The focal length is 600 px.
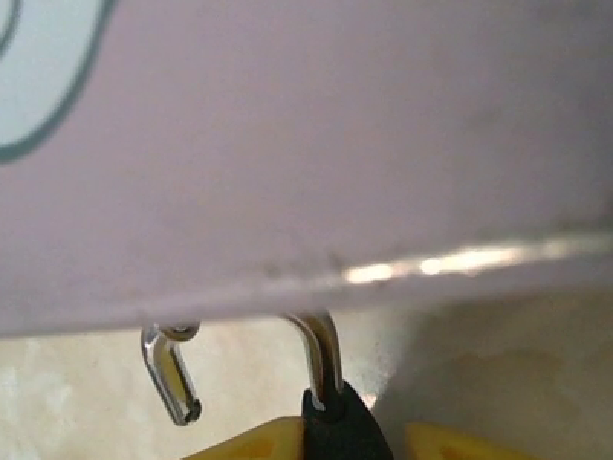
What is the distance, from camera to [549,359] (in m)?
0.092

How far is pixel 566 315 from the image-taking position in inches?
3.51

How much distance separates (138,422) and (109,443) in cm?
1.6

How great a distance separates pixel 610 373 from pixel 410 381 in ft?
0.114

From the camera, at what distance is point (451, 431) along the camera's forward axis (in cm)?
8.4

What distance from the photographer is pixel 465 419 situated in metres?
0.102

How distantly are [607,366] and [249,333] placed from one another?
0.073m

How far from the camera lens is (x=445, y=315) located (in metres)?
0.102

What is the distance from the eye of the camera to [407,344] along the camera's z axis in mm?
107

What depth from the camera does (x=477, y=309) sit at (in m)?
0.098

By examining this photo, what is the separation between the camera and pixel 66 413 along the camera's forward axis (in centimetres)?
18.1

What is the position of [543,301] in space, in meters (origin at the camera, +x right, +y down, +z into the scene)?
(0.037, 0.011, 0.091)

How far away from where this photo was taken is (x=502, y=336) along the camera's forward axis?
0.315 feet

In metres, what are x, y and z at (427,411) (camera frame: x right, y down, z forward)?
(0.022, 0.032, 0.106)

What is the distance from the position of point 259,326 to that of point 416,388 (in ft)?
0.126

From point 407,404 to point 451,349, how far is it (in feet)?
0.048

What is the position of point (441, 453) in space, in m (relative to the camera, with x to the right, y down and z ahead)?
(0.018, 0.030, 0.079)
